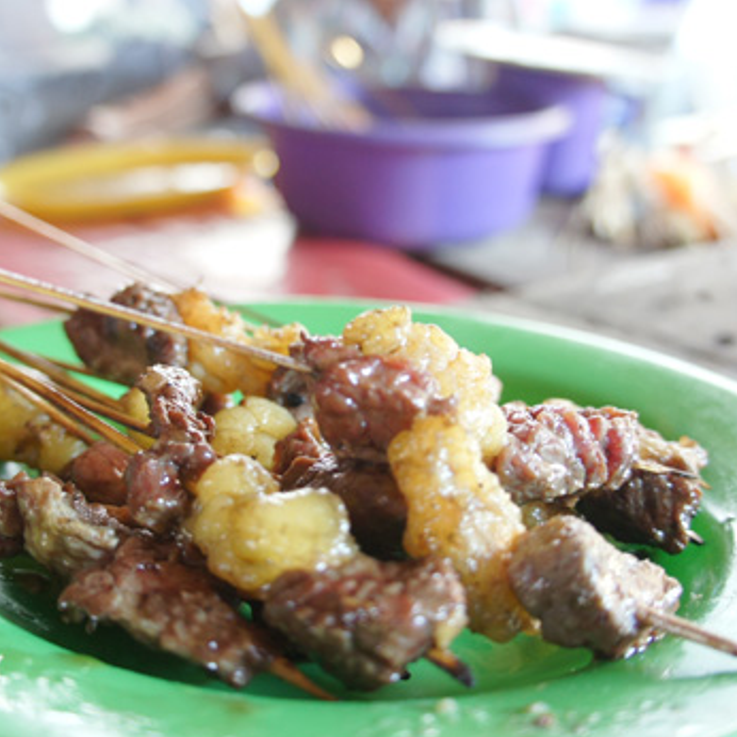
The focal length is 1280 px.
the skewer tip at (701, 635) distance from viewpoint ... 23.8 cm.
